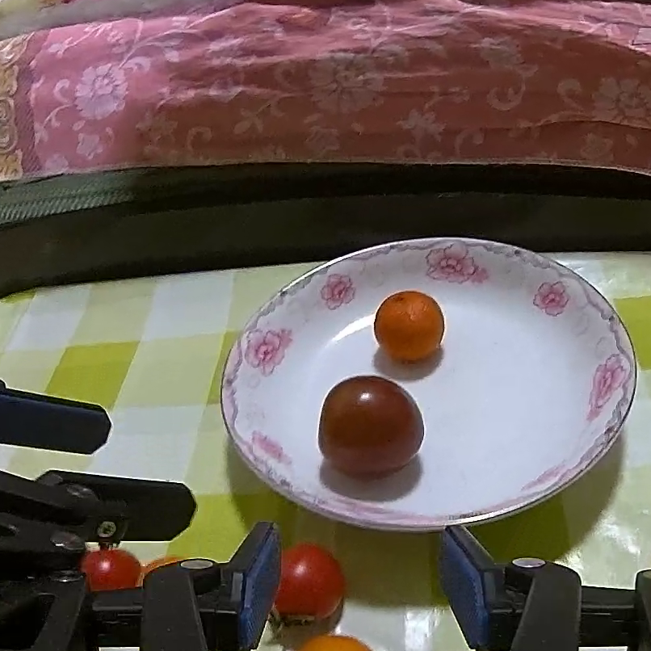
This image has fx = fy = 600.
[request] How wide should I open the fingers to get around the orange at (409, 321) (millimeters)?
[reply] about 34 millimeters
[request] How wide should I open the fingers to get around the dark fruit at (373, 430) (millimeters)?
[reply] about 40 millimeters
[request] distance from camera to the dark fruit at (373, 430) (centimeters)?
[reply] about 22.7 centimeters
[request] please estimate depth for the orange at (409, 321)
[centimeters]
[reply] about 28.1 centimeters
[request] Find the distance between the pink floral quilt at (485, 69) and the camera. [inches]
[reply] about 11.6 inches
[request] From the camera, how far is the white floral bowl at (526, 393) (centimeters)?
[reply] about 26.9 centimeters
